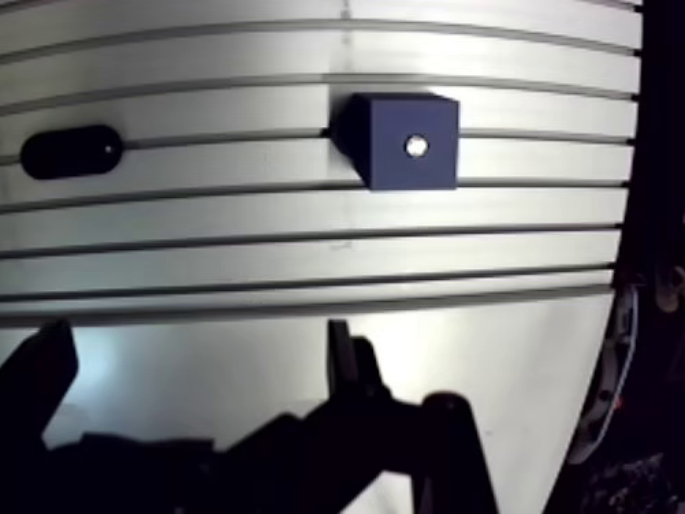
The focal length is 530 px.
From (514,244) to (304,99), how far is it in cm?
26.6

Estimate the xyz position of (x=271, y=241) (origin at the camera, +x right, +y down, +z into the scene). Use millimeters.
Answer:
(-69, -15, 504)

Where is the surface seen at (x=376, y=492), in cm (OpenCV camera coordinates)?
(5.0, 30.8, 63.9)

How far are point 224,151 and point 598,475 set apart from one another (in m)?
2.442

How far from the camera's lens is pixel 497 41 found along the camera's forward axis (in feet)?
1.492

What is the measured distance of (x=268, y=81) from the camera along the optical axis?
0.447 meters

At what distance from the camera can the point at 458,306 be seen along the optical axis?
0.547 m

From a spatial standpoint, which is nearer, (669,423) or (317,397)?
(317,397)

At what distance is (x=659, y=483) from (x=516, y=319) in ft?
7.331

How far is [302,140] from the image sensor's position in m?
0.468

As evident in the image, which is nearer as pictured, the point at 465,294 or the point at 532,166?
the point at 532,166

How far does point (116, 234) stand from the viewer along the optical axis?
0.474m

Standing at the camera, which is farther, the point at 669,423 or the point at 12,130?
the point at 669,423

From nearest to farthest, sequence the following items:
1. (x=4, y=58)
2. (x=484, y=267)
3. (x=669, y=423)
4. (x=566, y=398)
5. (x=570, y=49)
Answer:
(x=4, y=58)
(x=570, y=49)
(x=484, y=267)
(x=566, y=398)
(x=669, y=423)

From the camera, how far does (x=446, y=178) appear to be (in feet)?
1.398

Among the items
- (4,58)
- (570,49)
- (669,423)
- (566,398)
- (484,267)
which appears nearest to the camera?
(4,58)

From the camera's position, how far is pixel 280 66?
43.8 cm

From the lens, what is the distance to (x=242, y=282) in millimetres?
512

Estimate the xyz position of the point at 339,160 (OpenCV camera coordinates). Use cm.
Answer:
(-0.2, -8.9, 48.0)

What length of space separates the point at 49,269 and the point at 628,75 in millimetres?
646

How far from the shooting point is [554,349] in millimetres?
591

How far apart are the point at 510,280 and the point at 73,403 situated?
1.683ft

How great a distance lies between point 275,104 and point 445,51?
0.540 feet
